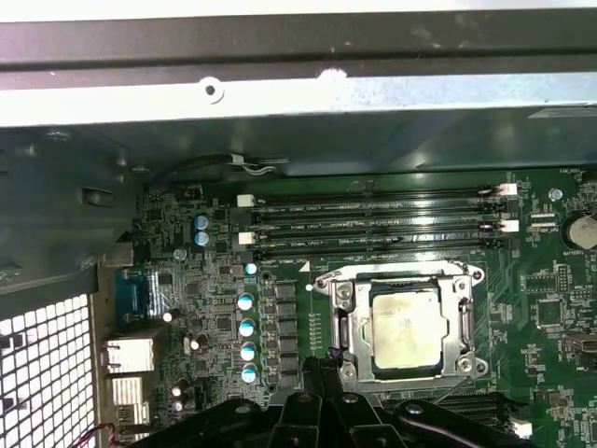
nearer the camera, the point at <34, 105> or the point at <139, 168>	point at <34, 105>
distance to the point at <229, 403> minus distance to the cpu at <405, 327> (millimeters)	-110
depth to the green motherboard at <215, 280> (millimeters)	219
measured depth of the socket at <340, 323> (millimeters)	217
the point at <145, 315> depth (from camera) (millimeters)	215
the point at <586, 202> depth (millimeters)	228
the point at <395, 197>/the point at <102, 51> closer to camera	point at <102, 51>
